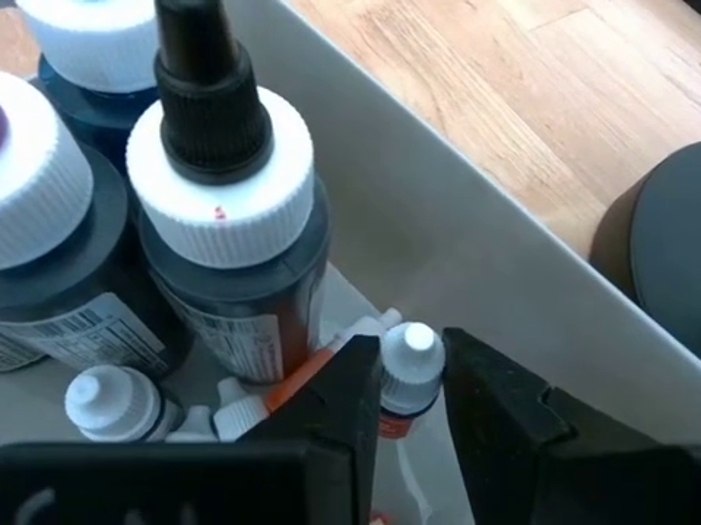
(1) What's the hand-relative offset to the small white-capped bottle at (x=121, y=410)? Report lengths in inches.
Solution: left 2.6 in, down 0.5 in, back 0.3 in
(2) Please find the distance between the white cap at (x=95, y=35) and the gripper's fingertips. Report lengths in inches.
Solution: 3.3 in
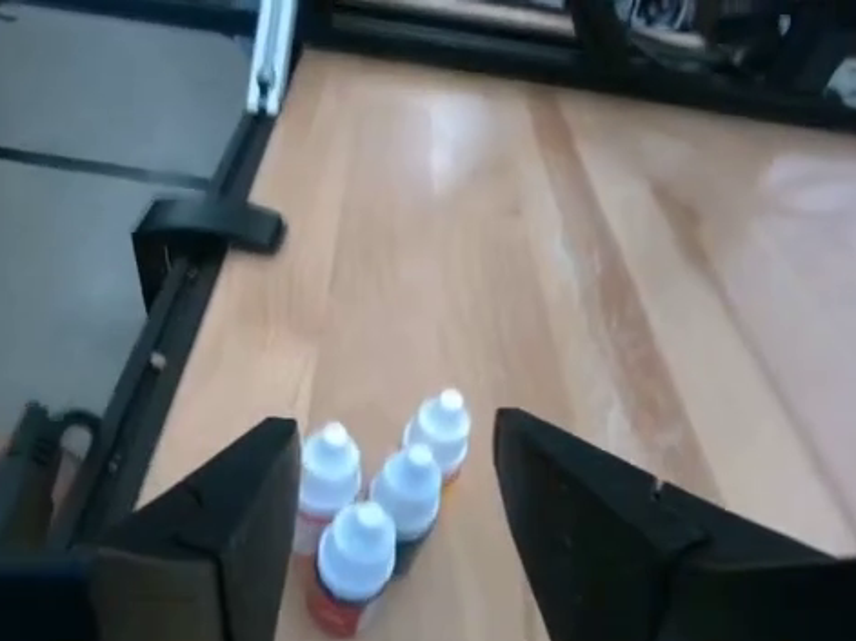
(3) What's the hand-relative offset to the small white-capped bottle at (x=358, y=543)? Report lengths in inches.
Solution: left 0.3 in, down 1.4 in, forward 0.4 in
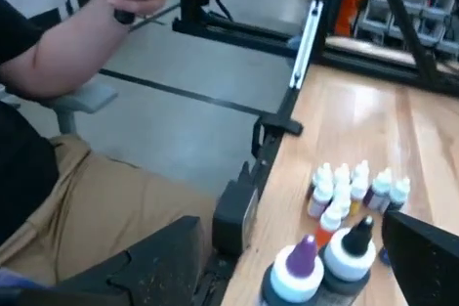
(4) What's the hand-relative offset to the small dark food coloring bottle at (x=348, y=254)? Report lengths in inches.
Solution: right 1.5 in, down 2.1 in, forward 2.2 in
